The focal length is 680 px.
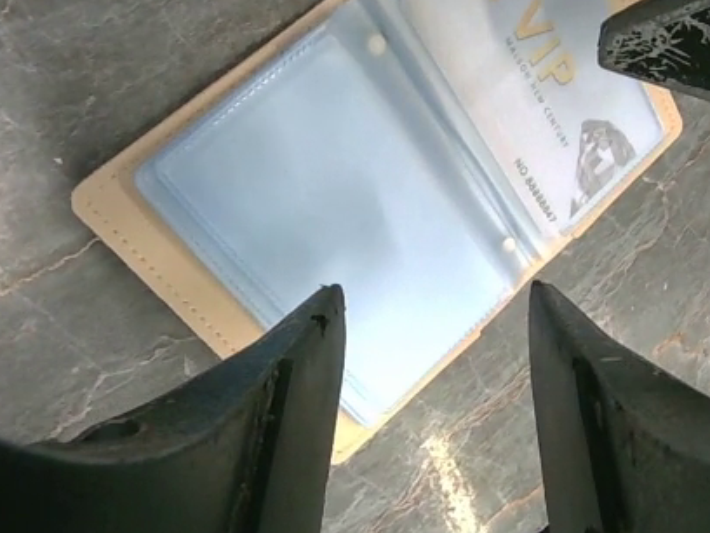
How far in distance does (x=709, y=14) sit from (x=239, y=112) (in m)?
0.108

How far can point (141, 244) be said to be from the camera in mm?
167

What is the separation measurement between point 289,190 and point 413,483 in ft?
0.342

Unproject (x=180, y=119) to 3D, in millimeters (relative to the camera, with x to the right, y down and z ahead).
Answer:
(-41, -35, 164)

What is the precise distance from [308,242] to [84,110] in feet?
0.197

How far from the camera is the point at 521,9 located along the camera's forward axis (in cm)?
18.2

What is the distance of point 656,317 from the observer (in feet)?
0.792

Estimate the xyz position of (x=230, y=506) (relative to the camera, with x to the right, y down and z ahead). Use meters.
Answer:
(-0.013, 0.025, 0.074)

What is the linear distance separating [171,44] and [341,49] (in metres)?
0.040

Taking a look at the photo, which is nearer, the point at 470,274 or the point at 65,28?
the point at 65,28

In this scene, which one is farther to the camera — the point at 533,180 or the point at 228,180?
the point at 533,180

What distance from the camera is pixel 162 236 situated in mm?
168

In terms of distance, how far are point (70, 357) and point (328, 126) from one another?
3.23 inches

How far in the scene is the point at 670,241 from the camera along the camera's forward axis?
0.235m

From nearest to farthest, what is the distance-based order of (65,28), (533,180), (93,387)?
(65,28) → (93,387) → (533,180)

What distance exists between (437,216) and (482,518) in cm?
11.0

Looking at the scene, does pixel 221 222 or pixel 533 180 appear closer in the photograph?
pixel 221 222

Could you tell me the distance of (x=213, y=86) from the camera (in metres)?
0.165

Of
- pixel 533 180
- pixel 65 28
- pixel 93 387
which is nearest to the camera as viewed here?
pixel 65 28

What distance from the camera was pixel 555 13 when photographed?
186 mm

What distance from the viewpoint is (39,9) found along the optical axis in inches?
5.88

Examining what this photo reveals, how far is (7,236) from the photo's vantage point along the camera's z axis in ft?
0.523

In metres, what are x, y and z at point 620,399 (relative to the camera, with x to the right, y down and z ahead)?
(0.033, 0.017, 0.083)
